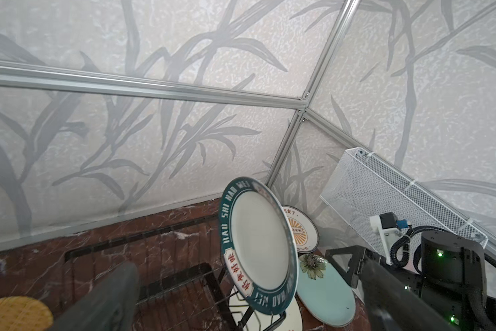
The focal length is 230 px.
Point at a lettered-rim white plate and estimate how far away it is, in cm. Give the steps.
Location: (303, 229)
Endpoints: (296, 208), (311, 252)
Apparent span = sqrt((311 - 296)^2 + (252 - 208)^2) = 46 px
Real span ≈ 16.8 cm
Depth = focal length * real span / apparent span = 230 * 16.8 / 46 = 84.0 cm
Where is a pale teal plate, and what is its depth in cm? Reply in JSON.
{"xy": [326, 294], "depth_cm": 67.8}
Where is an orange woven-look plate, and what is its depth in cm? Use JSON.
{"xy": [5, 322], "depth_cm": 40.1}
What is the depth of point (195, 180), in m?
0.795
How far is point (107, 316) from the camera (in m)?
0.076
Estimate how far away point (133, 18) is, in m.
0.442
